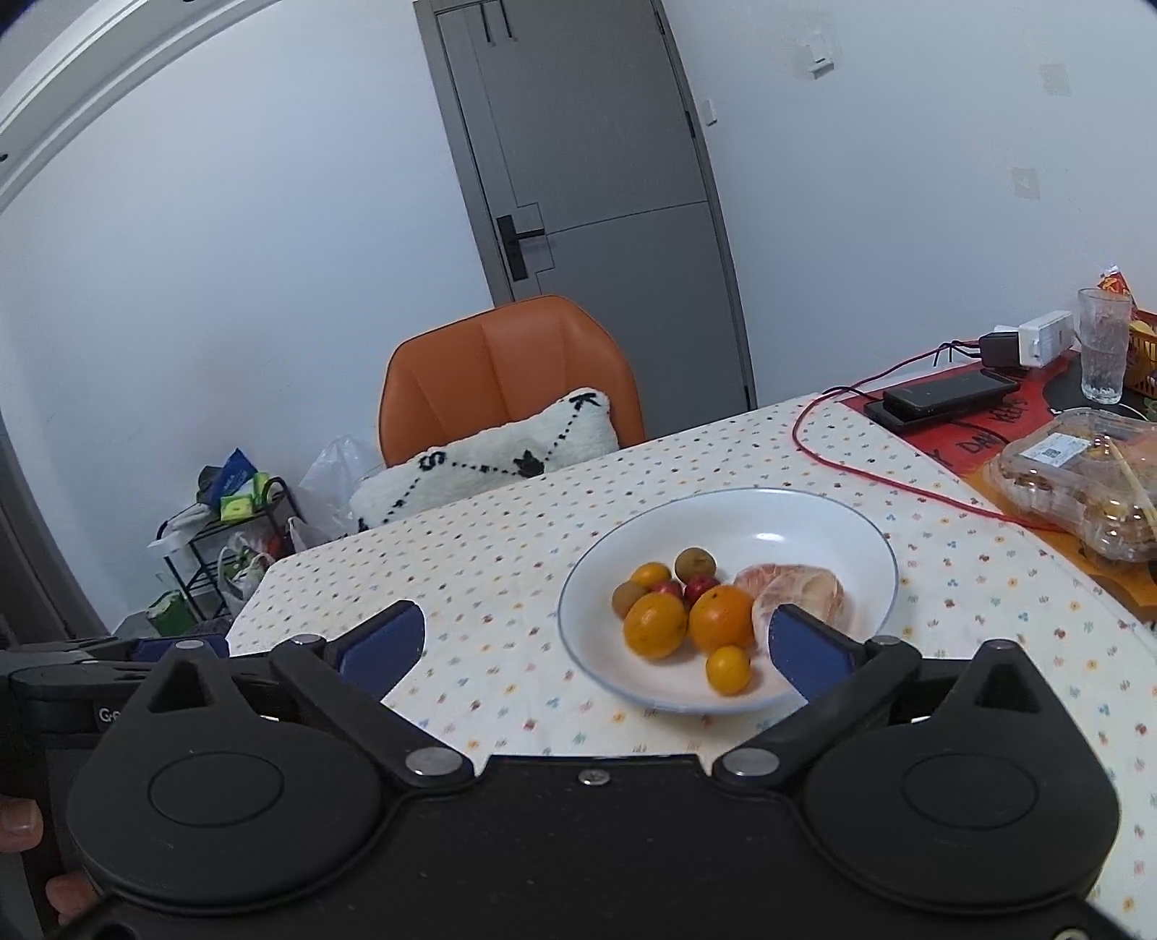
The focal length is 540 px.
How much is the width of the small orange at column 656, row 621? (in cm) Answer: about 4 centimeters
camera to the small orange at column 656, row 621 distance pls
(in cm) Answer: about 30 centimeters
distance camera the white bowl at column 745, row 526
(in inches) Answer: about 15 inches
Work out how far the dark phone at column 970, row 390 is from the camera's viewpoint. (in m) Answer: about 0.49 meters
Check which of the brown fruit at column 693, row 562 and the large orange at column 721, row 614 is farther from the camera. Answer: the brown fruit
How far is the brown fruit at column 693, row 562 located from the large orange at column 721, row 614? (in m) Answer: about 0.07 meters
